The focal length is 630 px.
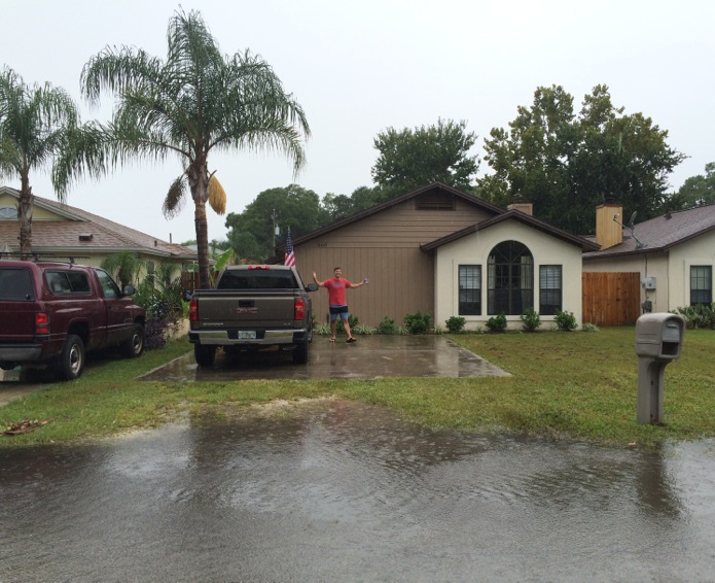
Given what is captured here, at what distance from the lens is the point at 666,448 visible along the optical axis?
578 centimetres

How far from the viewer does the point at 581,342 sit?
15305 millimetres

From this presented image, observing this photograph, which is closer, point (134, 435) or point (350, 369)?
point (134, 435)

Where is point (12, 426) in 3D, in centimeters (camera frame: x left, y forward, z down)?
(365, 666, 143)

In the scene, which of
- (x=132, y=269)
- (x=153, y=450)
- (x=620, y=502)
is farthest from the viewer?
(x=132, y=269)

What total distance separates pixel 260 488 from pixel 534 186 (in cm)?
3845

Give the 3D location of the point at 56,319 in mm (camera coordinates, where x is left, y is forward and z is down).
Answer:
(4469, 9336, 419)

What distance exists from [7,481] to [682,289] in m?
20.4

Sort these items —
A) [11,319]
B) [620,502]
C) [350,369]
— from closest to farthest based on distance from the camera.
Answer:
[620,502], [11,319], [350,369]

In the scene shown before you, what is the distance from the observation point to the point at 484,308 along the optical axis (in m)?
18.4

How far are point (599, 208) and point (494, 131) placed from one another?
2273cm

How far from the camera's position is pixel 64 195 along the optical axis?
1609 centimetres

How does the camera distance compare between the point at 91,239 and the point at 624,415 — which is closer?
the point at 624,415

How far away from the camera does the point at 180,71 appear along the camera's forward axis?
15.1 meters

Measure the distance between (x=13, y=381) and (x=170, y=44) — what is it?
29.8 ft

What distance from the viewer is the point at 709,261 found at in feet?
67.1

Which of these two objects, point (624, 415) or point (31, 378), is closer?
point (624, 415)

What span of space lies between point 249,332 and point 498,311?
32.6ft

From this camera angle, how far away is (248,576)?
3.37 m

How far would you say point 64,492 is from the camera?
15.4 ft

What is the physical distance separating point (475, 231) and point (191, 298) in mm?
9807

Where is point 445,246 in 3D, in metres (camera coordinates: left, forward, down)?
(-2.57, 18.30, -1.30)

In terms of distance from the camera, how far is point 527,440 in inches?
242
